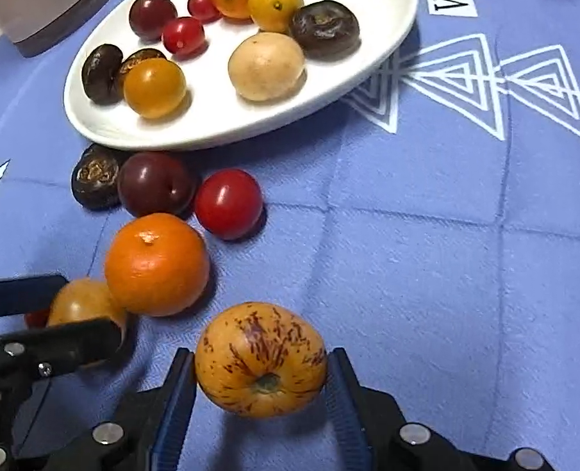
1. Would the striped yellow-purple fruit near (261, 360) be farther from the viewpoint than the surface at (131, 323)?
Nope
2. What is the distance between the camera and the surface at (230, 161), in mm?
Depth: 217mm.
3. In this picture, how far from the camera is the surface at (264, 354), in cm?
10.4cm from the camera.
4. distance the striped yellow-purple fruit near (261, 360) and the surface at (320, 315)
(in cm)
Roughly 6.7cm in a straight line.
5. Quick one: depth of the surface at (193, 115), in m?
Close to 0.231m.
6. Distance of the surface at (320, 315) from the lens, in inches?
The depth is 6.6in.
